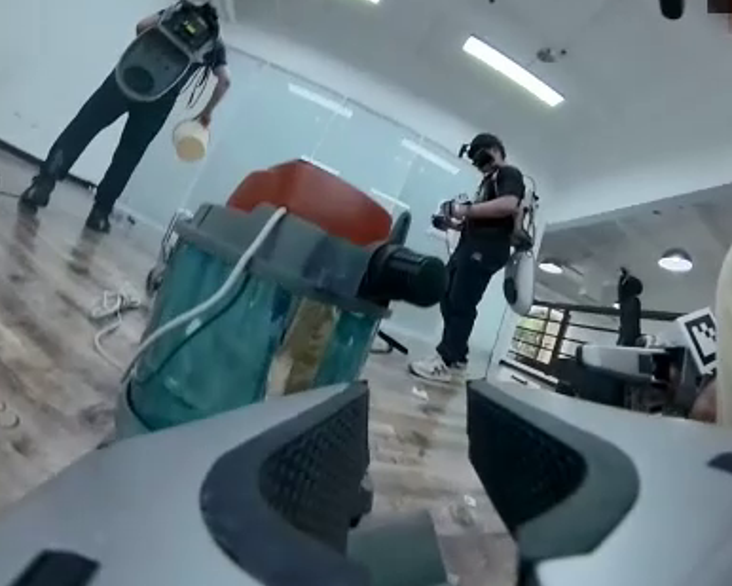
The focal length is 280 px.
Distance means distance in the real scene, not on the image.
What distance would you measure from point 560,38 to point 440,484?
13.795ft

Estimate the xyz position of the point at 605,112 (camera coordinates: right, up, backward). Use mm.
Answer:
(3314, 2437, -2596)

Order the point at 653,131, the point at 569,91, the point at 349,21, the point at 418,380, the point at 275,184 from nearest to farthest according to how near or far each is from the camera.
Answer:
the point at 275,184
the point at 418,380
the point at 653,131
the point at 569,91
the point at 349,21

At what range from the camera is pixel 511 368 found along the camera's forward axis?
11.474ft

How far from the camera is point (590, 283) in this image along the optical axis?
570.1 cm

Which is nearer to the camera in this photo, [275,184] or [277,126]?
[275,184]

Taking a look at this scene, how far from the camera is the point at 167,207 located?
3.03 meters

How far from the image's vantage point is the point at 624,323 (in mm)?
1651

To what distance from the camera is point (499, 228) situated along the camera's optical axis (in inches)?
63.15

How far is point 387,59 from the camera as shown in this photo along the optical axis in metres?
3.16

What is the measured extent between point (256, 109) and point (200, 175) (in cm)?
106.0

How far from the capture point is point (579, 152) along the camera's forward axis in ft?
10.66

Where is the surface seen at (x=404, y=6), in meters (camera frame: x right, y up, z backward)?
(0.339, 3.587, -2.495)

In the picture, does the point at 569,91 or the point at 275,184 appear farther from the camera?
the point at 569,91

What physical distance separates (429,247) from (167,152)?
3458 millimetres

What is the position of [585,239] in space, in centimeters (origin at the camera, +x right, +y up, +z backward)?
(458.6, 97.8, -486.0)

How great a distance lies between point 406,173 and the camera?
3353 mm

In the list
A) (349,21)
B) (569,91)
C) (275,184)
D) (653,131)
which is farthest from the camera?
(349,21)

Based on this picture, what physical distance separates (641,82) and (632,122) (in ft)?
1.80

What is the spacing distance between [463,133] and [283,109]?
244.9 centimetres

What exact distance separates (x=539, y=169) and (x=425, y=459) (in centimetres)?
448.8

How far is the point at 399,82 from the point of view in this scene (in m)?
3.22

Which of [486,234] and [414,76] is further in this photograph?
[414,76]
